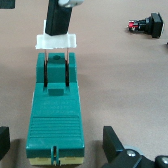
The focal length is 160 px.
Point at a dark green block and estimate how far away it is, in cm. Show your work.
Location: (55, 115)
Edge pixels: (32, 109), (80, 109)
Size in pixels = 80 - 32 = 48 px
Physical size ≈ 4.2 cm
Distance = focal length · physical size / size in pixels = 160 · 4.2 / 48 = 14.0 cm
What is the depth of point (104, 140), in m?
0.142
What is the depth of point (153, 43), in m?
0.293
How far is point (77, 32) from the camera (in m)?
0.331
